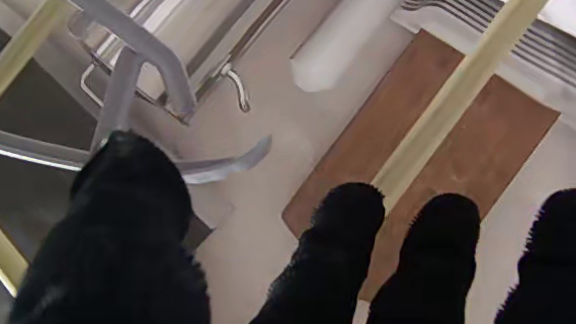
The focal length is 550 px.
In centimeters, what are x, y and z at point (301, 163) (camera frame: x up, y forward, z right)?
(-0.1, 56.4, 1.5)

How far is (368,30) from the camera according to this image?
56.8 centimetres

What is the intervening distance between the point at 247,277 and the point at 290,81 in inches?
8.13

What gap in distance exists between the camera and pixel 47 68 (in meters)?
0.739

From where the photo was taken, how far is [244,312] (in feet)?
1.814

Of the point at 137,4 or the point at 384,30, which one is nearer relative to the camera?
the point at 384,30

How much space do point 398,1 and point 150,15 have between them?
0.319 m

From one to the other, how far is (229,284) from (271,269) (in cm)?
4.6

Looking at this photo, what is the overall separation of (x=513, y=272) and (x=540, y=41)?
0.213 m

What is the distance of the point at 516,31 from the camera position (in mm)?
245

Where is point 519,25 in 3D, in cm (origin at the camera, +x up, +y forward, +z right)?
(6.3, 24.4, 10.8)

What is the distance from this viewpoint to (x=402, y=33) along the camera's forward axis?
0.560 meters

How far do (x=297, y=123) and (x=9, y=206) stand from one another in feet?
1.185

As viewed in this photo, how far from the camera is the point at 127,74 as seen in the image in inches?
9.84

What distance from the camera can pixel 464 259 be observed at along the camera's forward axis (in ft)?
0.416

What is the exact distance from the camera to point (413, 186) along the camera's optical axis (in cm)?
51.5

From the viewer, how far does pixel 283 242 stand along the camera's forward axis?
551 millimetres

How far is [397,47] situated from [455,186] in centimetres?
15.8

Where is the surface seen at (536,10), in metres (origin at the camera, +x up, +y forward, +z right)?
(0.070, 0.244, 0.116)
